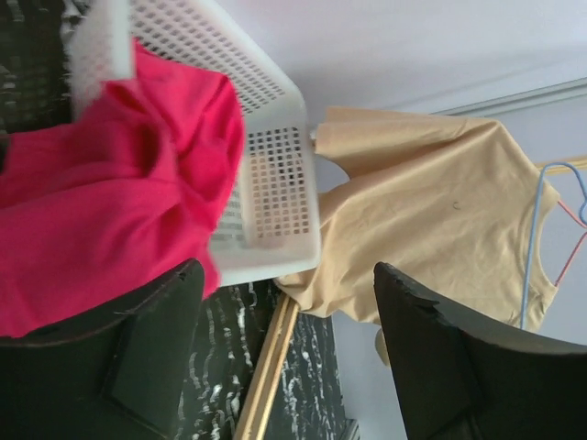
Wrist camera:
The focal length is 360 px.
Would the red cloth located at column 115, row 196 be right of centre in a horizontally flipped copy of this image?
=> Yes.
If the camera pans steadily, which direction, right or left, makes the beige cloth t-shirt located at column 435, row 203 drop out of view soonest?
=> Left.
